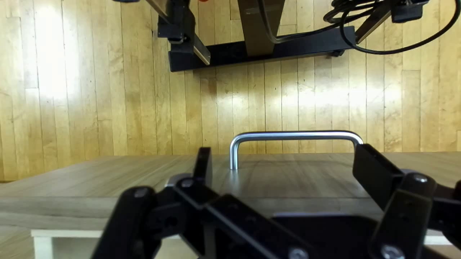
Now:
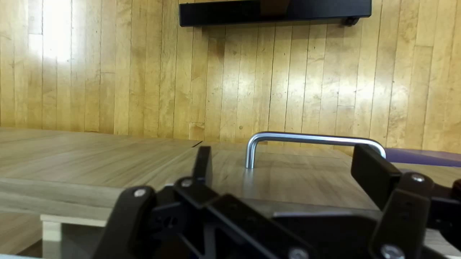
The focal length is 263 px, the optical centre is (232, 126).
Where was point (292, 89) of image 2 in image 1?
[286, 122]
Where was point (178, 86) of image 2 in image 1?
[174, 128]
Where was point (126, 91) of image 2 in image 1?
[123, 136]
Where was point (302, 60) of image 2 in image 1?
[293, 93]
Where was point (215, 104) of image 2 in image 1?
[211, 142]
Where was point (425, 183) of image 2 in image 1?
on the gripper
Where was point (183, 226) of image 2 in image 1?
on the gripper
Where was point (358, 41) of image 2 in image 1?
[346, 71]
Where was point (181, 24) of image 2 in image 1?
[172, 70]
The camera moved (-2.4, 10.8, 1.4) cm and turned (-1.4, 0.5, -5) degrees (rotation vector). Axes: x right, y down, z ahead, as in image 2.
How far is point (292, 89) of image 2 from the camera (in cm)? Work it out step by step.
Match in image 1: (286, 122)
Lens distortion: small
With the camera's turn undone = (286, 122) rotated by (1.4, -0.5, 5) degrees = (284, 120)
Parallax in y = 120 - 89 = 31 px
Pixels from centre = 120 - 126 = -6 px
Depth = (focal length * move down - pixels from centre * move ahead) / parallax = (263 * 10.8 - (-6) * 1.4) / 31 = (2840.4 - (-8.4)) / 31 = 2848.8 / 31 = 91.9 cm
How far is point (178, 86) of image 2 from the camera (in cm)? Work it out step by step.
Match in image 1: (174, 128)
Lens distortion: small
With the camera's turn undone = (174, 128) rotated by (1.4, -0.5, 5) degrees = (172, 116)
Parallax in y = 116 - 86 = 30 px
Pixels from centre = 116 - 126 = -10 px
Depth = (focal length * move down - pixels from centre * move ahead) / parallax = (263 * 10.8 - (-10) * 1.4) / 30 = (2840.4 - (-14)) / 30 = 2854.4 / 30 = 95.1 cm
